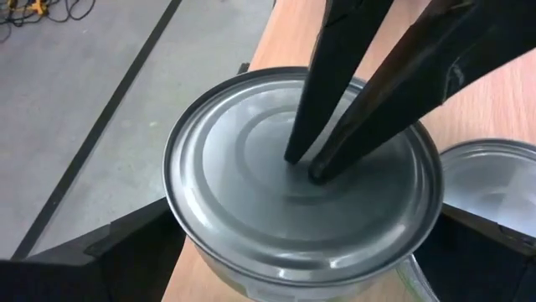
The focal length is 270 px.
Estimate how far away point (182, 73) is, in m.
1.484
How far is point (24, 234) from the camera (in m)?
1.265
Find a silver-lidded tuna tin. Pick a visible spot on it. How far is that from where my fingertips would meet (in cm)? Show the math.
Where the fingertips would meet: pixel (295, 201), depth: about 11.0 cm
Silver-lidded tuna tin: pixel (296, 239), depth: about 7.2 cm
Forward = object depth - fingertip depth = 7.2 - 11.0 = -3.8 cm
Right of the fingertips: about -0.3 cm
Down from the fingertips: about 0.4 cm
Straight-line distance = sqrt(forward^2 + right^2 + down^2) = sqrt((-3.8)^2 + (-0.3)^2 + 0.4^2) = 3.8 cm
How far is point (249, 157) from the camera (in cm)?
8.5
